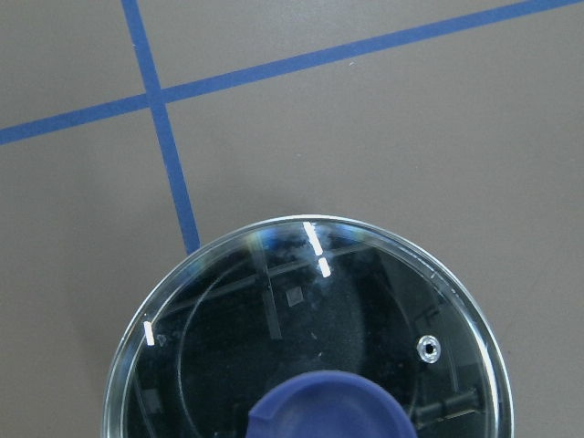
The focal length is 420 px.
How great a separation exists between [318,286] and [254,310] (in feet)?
0.134

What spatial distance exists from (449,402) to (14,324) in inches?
10.64

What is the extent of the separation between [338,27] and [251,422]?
255mm

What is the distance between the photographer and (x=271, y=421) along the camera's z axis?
154 mm

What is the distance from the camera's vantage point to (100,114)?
0.926 feet

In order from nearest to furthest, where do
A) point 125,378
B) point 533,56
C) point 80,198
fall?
point 125,378 < point 80,198 < point 533,56

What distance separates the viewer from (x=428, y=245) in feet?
0.935

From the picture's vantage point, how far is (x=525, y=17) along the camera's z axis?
30.1cm

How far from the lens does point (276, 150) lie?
0.937 feet

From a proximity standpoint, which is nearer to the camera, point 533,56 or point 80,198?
point 80,198

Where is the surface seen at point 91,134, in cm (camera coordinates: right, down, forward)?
(-13.3, -5.7, 28.0)

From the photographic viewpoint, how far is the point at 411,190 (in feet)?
0.944

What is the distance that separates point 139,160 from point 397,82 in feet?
0.601

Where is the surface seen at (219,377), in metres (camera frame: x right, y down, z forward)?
(-0.042, 0.090, 0.244)

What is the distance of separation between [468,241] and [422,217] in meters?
0.035

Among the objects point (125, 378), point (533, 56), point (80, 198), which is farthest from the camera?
point (533, 56)

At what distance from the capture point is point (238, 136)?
0.935 ft

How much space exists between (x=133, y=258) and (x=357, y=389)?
17.8cm

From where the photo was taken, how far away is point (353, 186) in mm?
286

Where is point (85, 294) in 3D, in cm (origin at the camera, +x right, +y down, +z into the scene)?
(-13.3, 4.7, 27.2)

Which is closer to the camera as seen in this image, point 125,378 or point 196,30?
point 125,378

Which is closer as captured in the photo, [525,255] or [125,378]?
[125,378]

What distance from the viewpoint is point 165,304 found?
0.762 ft
